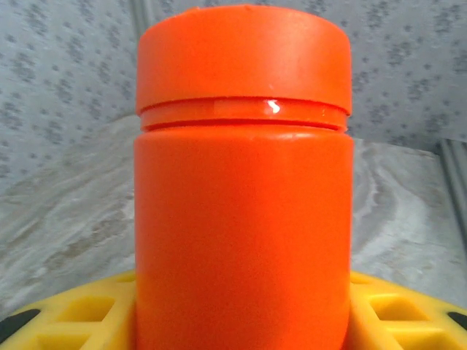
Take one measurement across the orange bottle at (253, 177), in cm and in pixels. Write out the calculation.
Real span ~ 4.5 cm
Edges: (135, 177), (351, 177)
Span in the image = 351 - 135 = 216 px
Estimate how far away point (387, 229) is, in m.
0.421
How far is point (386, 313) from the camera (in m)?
0.069
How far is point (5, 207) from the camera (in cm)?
45.6
